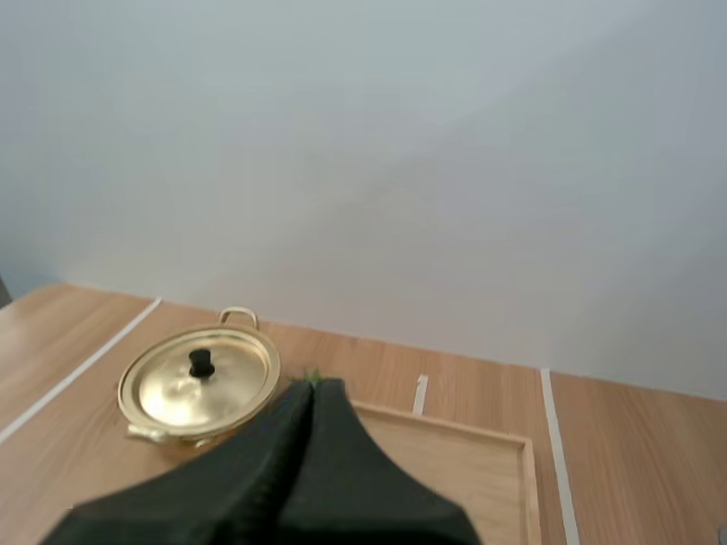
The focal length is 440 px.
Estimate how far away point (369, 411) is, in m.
0.52
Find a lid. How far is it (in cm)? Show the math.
Location: (202, 380)
Edge pixels: (128, 418), (274, 346)
Apparent size = √((274 − 128)² + (418 − 346)²) = 163 px
True size ≈ 16.7 cm
Distance = focal length × true size / apparent size = 440 × 16.7 / 163 = 45.1 cm
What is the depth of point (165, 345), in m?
0.52
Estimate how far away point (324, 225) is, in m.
0.59
